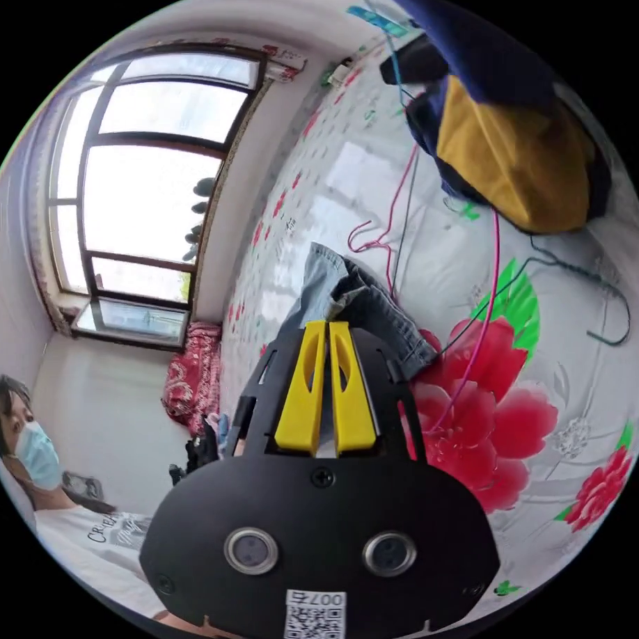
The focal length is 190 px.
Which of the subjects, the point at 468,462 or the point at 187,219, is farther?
the point at 187,219

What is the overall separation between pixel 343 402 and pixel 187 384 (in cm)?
188.2

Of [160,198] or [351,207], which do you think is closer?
[351,207]

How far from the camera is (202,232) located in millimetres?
1326

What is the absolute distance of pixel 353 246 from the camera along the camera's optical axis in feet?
0.919

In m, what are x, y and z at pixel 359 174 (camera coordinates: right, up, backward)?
(0.073, 0.262, -0.295)

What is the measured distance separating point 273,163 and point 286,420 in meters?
1.433

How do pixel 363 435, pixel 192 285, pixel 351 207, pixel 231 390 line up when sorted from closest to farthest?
1. pixel 363 435
2. pixel 351 207
3. pixel 231 390
4. pixel 192 285

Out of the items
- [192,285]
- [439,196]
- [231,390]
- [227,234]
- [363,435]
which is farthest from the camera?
[192,285]

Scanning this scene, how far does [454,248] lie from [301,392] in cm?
17.8

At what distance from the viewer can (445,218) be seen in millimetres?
158

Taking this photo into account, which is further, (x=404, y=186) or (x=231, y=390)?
(x=231, y=390)

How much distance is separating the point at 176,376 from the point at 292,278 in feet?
5.525

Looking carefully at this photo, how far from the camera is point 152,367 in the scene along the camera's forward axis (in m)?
1.670

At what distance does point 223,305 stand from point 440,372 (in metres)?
1.963

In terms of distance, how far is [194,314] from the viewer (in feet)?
5.769

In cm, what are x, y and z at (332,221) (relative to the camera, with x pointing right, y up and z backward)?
(2.5, 18.7, -35.0)

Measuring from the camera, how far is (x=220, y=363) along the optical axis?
1660 millimetres

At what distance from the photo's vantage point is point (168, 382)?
1.392 metres

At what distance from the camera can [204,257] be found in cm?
136.9

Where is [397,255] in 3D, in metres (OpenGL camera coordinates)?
(0.089, 0.074, -0.208)

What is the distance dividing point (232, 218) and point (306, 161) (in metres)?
0.879

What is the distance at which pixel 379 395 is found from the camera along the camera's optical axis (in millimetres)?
71
